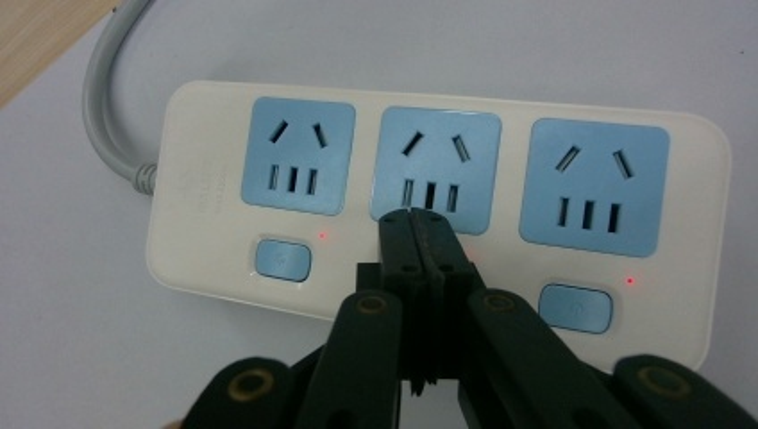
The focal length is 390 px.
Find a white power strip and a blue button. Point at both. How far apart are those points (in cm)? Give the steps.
White power strip: pixel (438, 206), depth: about 10.9 cm
Blue button: pixel (281, 260), depth: about 11.8 cm
Offset across the image: about 4.9 cm
Depth offset = 11.8 - 10.9 = 0.9 cm
Total distance = sqrt(offset across the image^2 + depth offset^2) = sqrt(4.9^2 + 0.9^2) = 5.0 cm
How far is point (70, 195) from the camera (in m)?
0.17
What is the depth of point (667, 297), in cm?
9.7
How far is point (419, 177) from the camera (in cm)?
11.0
